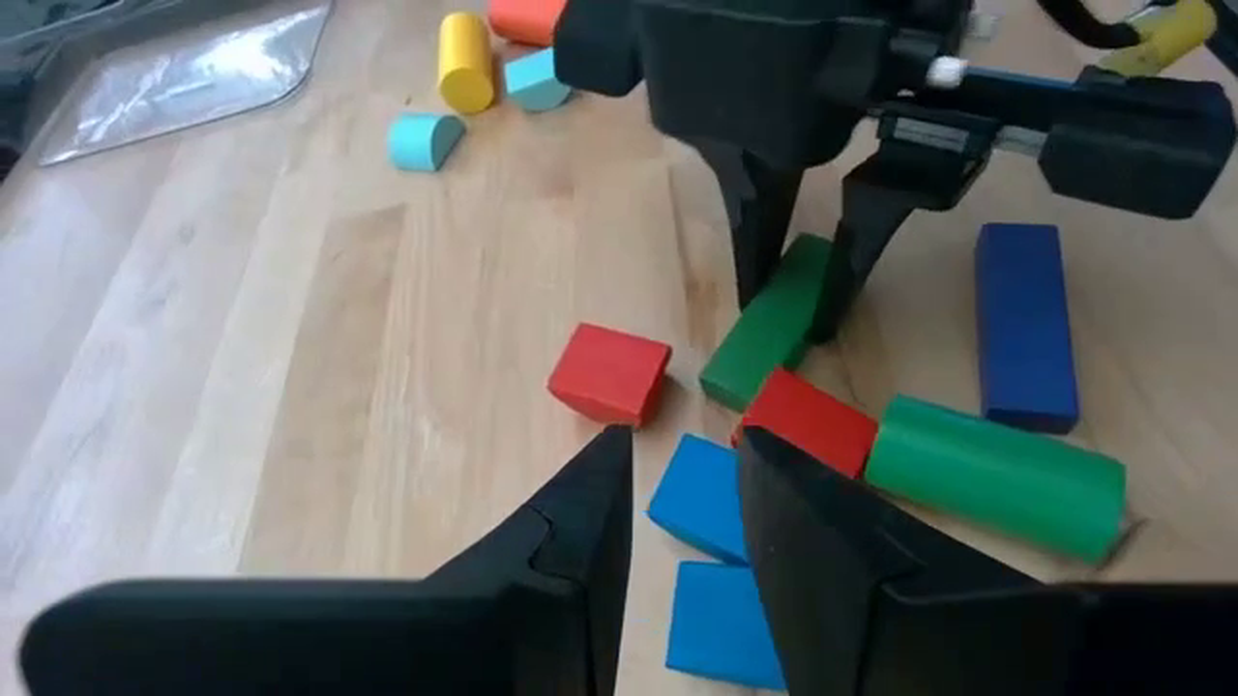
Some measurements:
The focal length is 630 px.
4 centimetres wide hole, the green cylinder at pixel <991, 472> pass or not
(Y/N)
Y.
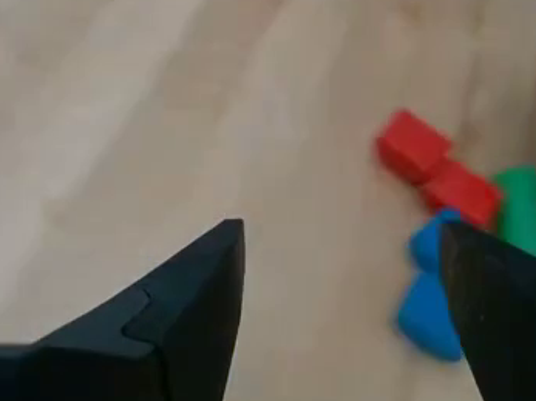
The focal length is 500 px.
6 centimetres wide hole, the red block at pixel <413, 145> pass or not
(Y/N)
Y.
